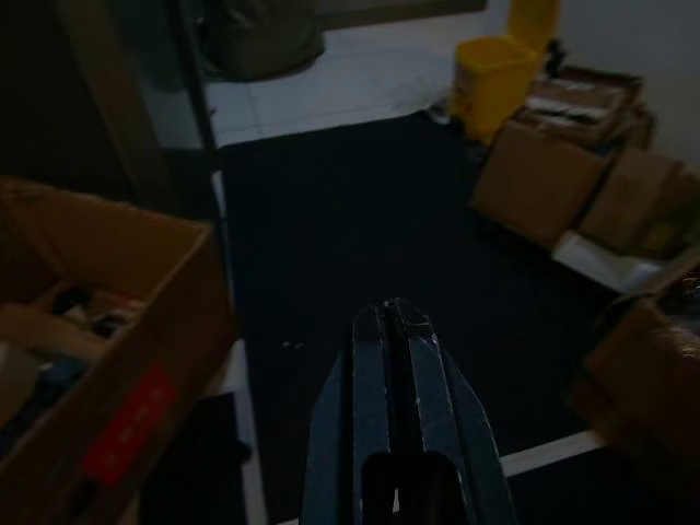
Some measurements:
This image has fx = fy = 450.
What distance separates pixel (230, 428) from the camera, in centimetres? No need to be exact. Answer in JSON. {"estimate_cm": 90}
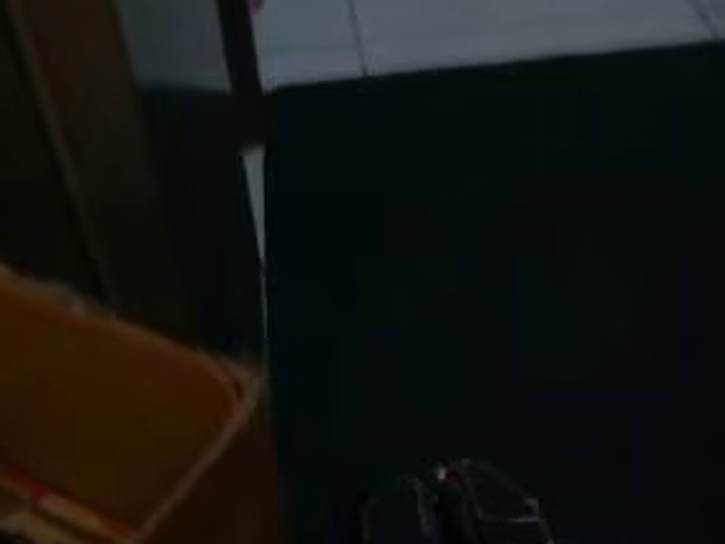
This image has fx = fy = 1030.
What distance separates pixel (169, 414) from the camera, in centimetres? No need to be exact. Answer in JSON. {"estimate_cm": 45}
